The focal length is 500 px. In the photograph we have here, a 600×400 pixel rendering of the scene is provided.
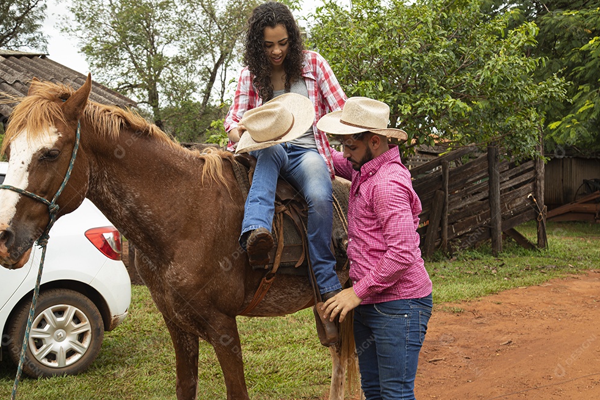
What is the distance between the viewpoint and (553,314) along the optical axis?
6.61m

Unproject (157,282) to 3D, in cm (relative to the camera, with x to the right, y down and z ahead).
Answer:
(-81, 47, 283)

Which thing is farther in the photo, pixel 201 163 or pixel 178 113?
pixel 178 113

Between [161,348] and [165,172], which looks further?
[161,348]

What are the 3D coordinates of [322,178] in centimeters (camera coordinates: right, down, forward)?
(14, -13, 300)

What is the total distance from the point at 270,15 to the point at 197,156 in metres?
0.99

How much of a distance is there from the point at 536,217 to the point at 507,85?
390 cm

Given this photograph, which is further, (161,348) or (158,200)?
(161,348)

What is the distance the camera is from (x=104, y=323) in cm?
506

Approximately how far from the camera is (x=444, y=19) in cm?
847

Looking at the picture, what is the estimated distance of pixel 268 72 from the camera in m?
3.20

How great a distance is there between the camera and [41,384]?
4.50 meters

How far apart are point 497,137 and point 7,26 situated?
62.1 ft

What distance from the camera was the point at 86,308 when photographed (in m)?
4.86

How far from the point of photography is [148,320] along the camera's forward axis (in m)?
6.42

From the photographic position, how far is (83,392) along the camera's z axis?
440 centimetres

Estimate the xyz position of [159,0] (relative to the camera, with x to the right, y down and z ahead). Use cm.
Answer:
(-582, -829, 2041)

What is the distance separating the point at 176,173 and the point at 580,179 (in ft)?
63.4

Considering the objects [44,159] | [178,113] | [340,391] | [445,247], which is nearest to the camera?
[44,159]

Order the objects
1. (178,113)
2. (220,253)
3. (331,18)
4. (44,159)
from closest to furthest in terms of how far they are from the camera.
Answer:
(44,159) < (220,253) < (331,18) < (178,113)

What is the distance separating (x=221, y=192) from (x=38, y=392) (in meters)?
2.87

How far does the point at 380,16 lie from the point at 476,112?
2310mm

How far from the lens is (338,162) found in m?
3.38
